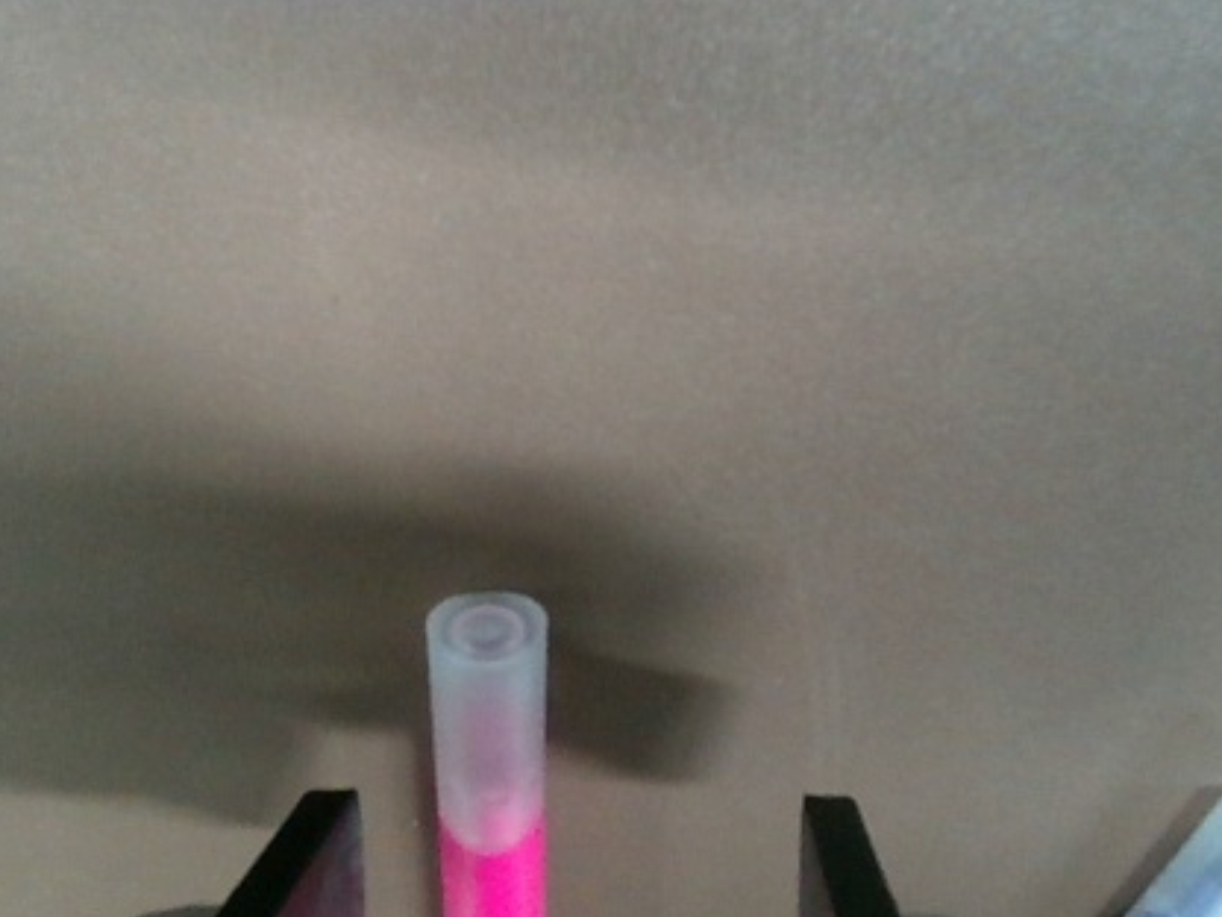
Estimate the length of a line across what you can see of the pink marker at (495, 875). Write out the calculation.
True size ≈ 1.4 cm
Edges: (442, 875), (541, 875)
Size in the image = 541 − 442 = 99 px
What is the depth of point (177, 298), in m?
0.123
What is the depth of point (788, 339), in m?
0.136
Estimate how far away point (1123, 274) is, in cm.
13.8
